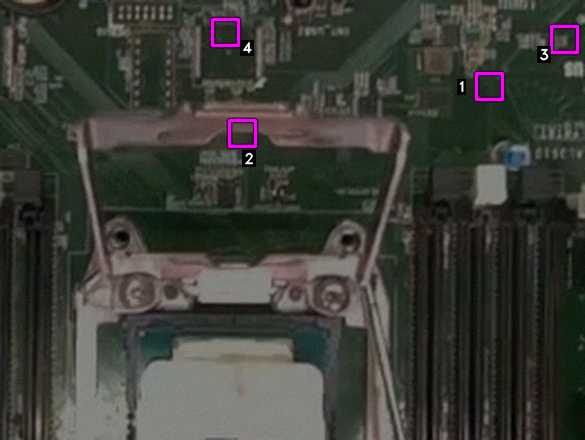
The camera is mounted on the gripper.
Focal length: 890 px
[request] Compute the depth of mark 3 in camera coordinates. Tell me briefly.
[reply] I'd estimate 223 mm.
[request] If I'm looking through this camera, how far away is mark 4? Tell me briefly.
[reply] Close to 215 mm.
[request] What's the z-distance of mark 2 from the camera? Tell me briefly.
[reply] About 216 mm.
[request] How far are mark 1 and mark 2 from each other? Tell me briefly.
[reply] Estimated: 61 mm.
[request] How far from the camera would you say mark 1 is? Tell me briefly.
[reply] About 222 mm.
